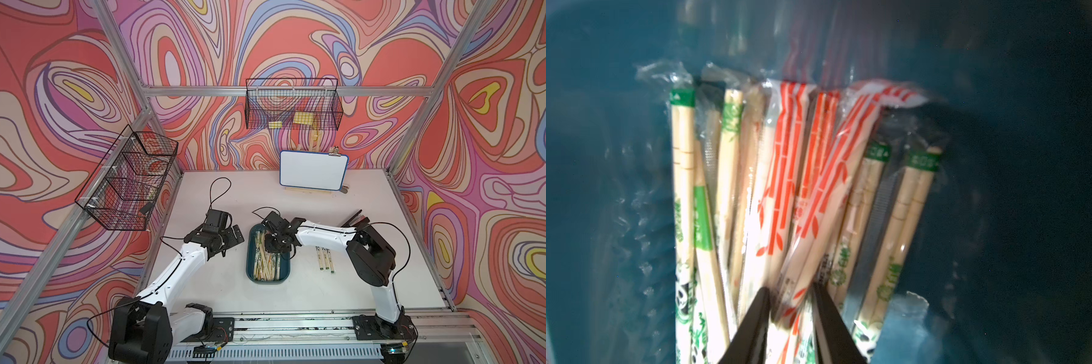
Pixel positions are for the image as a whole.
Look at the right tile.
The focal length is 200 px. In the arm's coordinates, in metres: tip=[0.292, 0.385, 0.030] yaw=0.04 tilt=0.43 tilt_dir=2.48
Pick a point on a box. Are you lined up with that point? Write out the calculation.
Box: at (591, 158)
Going straight down, the gripper lands at: (797, 298)
Gap right in the picture ≈ -0.074 m
Gap up in the picture ≈ 0.061 m
Picture right, in the arm's axes = (cos(yaw), sin(yaw)) = (cos(0.04), sin(0.04)) = (0.999, 0.040)
Picture up, in the arm's axes = (-sin(yaw), cos(yaw)) = (-0.040, 0.999)
Move = gap right · picture right + gap up · picture up = -0.074 · (0.999, 0.040) + 0.061 · (-0.040, 0.999) = (-0.076, 0.058) m
Target = tip + move = (0.292, 0.385) + (-0.076, 0.058) = (0.216, 0.443) m
Distance to move = √((-0.076)² + 0.058²) = 0.096 m
Lined up (within 0.02 m)? 0.096 ≥ 0.02, so no
